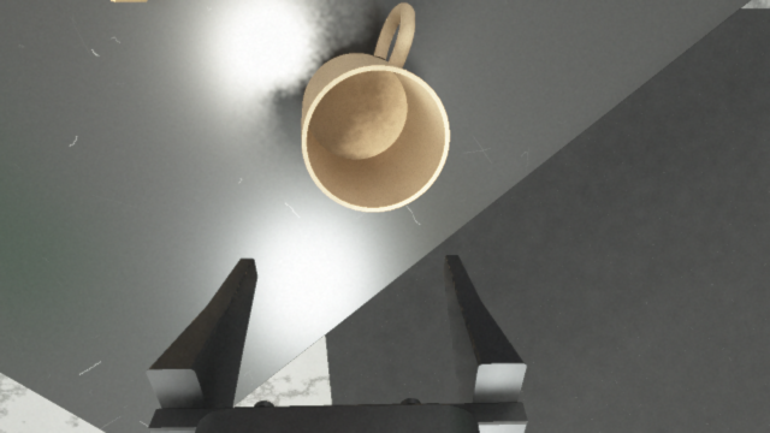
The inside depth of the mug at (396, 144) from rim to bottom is 10.9 centimeters.
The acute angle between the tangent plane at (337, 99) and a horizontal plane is 0 degrees.
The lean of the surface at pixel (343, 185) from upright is 1 degree.
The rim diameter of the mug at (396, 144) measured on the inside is 9.3 centimeters.
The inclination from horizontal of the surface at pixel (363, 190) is 89 degrees.
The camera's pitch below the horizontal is 64 degrees.
